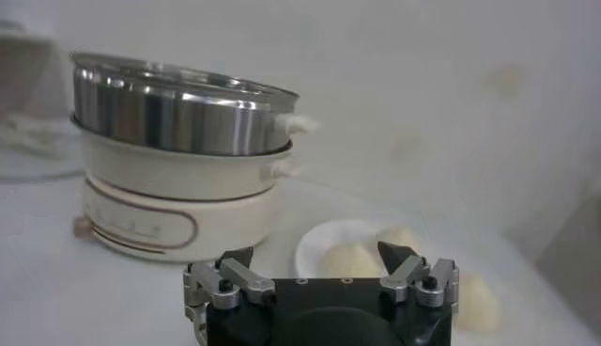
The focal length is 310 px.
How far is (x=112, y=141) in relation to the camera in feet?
0.956

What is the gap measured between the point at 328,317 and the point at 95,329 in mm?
242

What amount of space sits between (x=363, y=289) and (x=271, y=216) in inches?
10.65

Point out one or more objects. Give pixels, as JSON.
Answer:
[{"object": "buns", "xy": [352, 259]}]

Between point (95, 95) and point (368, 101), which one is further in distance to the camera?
point (368, 101)

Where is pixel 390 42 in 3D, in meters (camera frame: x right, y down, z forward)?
(0.182, -0.283, 0.641)

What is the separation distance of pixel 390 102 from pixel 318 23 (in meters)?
0.231

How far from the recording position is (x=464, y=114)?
632 mm

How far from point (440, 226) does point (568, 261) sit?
26.3 cm

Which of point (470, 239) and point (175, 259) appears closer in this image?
point (175, 259)

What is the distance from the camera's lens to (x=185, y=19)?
71.5 cm

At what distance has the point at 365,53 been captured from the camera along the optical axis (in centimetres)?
65.9

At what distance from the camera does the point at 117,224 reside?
1.079 feet

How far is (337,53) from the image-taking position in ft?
2.219

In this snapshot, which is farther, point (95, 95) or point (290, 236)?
point (290, 236)

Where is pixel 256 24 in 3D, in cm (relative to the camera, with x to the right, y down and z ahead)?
(-10.2, -34.2, 68.6)

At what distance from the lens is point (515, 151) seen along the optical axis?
62.5 centimetres

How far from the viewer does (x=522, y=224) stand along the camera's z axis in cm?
65.2
